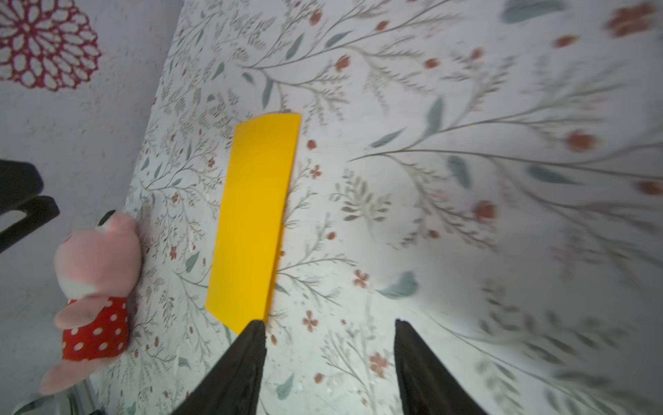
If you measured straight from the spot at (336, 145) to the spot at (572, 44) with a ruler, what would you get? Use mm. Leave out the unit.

150

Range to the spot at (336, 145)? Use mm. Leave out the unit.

198

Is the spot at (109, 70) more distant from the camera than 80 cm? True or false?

false

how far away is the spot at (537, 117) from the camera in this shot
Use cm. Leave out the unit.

13

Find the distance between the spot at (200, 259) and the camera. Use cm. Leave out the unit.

28

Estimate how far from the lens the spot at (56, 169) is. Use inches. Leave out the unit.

16

